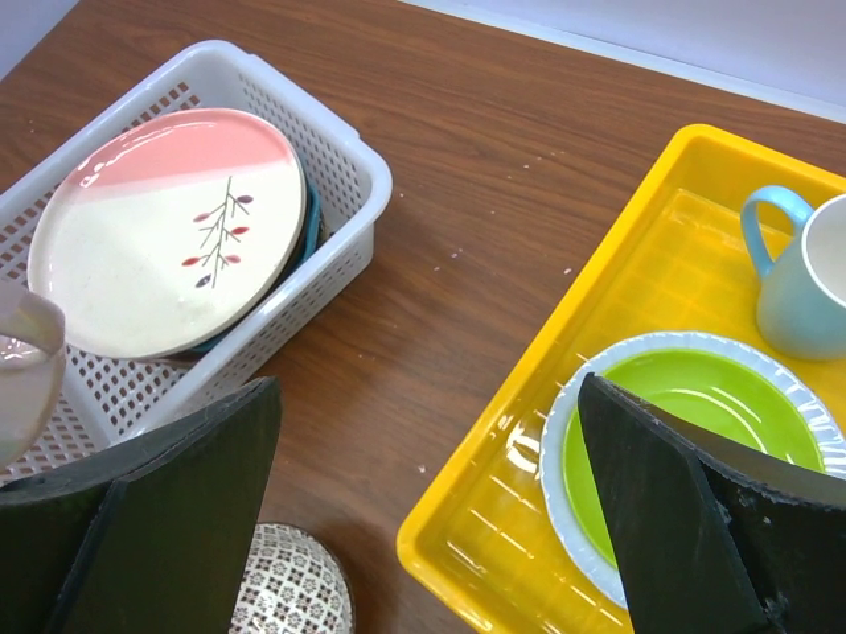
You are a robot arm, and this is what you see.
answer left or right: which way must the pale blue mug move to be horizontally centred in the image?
left
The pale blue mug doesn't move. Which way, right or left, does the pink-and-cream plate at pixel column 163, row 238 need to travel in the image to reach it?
right
